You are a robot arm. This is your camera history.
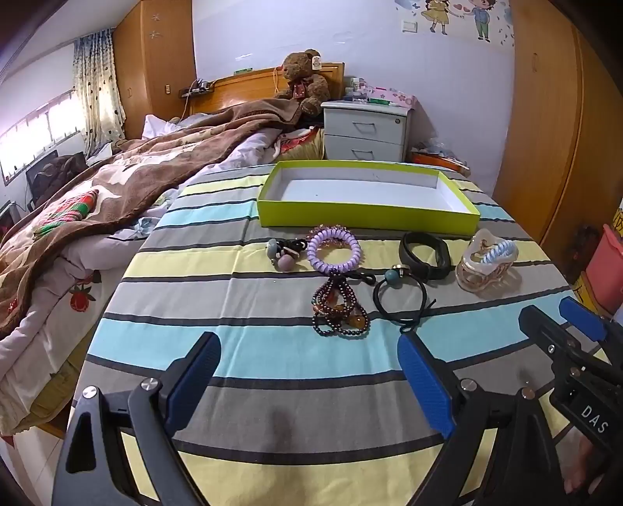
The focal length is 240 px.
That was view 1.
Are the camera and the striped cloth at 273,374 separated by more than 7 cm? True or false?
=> True
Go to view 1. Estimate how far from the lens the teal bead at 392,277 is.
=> 20.1 cm
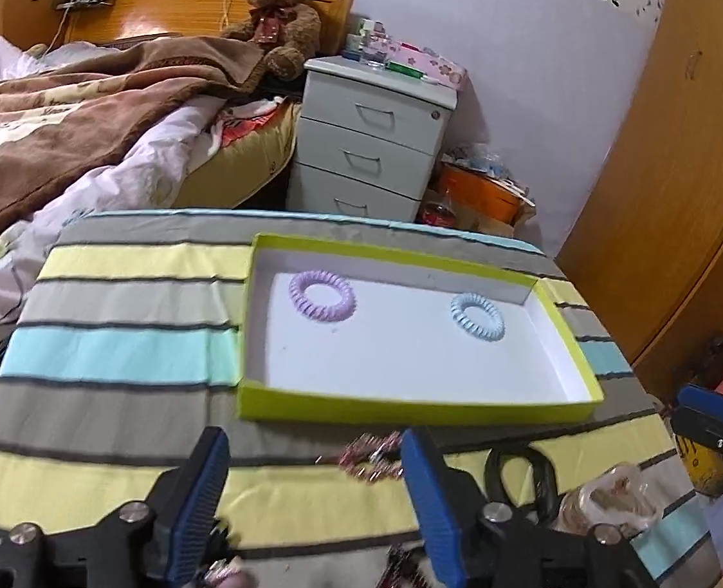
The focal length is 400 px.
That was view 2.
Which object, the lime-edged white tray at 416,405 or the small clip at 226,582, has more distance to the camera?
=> The lime-edged white tray
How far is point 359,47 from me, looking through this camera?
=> 108.4 cm
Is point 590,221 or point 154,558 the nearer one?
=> Point 154,558
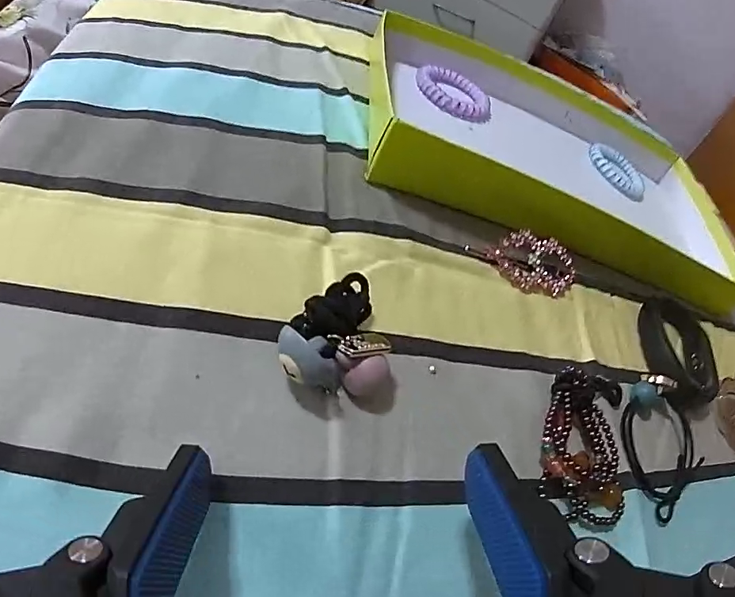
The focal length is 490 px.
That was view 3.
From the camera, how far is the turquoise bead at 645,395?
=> 19.1 cm
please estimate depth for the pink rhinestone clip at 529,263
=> 21.0 cm
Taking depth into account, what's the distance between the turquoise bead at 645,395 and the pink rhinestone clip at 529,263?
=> 8.1 cm
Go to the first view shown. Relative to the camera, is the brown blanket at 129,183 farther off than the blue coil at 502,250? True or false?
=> True
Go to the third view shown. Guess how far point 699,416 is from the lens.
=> 21.2 cm
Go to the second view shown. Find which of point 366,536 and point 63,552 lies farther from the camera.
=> Point 366,536
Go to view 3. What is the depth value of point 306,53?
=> 26.8 cm
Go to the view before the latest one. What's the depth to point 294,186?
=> 113.2 cm
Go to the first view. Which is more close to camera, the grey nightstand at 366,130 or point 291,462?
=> Point 291,462
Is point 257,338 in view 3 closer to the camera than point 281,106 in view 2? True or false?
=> True
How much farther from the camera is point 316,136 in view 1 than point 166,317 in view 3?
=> 90.4 cm
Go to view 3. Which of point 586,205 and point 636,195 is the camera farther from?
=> Point 636,195
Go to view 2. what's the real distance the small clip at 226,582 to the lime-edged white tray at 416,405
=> 14.0 cm
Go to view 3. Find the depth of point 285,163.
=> 20.0 cm
